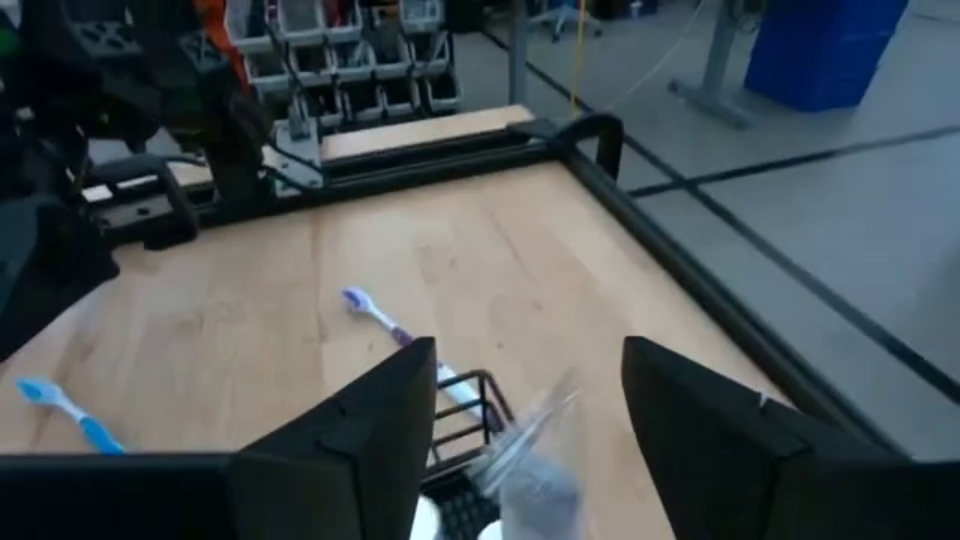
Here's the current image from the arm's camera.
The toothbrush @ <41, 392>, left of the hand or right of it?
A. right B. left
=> B.
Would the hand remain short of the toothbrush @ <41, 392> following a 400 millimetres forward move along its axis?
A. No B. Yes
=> A.
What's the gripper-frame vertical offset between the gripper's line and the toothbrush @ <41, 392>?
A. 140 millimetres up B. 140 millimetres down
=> B.
